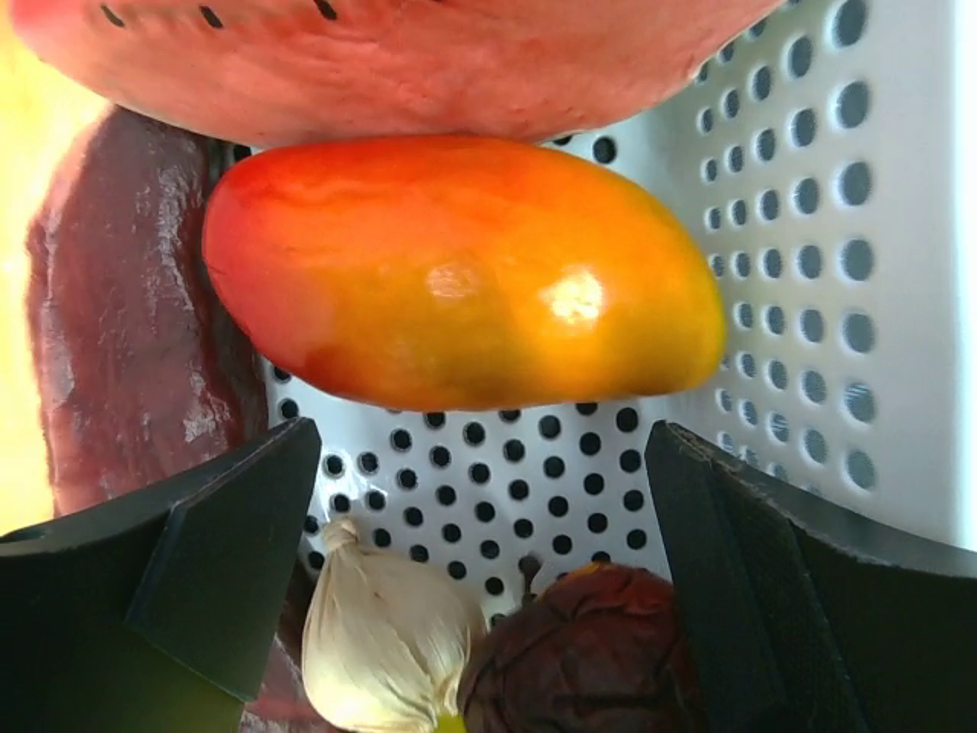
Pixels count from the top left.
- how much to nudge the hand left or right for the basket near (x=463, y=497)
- 0.2 inches to the left
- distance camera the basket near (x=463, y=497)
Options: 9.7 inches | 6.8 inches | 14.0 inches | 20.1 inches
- 6.8 inches
